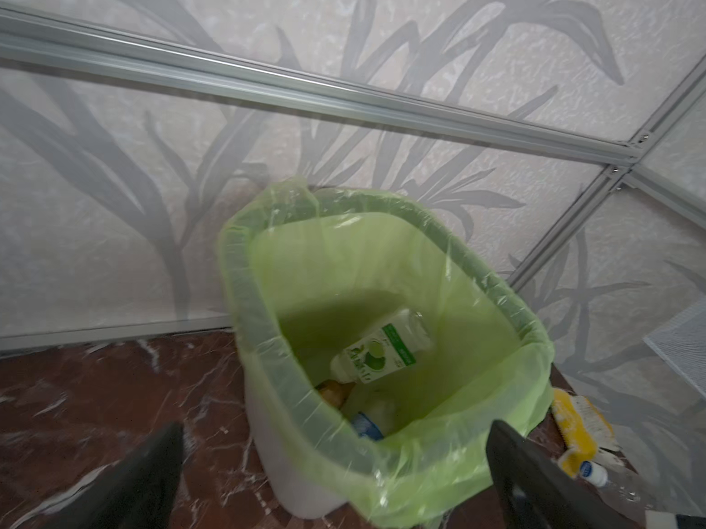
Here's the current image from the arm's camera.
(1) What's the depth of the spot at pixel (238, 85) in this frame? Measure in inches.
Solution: Looks like 11.7 inches.
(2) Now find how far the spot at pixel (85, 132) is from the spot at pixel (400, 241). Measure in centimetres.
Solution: Approximately 36.8 centimetres.
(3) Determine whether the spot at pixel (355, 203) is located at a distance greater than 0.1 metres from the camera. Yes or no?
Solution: yes
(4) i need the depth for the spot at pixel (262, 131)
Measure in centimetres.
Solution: The spot at pixel (262, 131) sits about 36.6 centimetres away.
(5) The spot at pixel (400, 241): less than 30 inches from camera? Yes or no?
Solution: yes
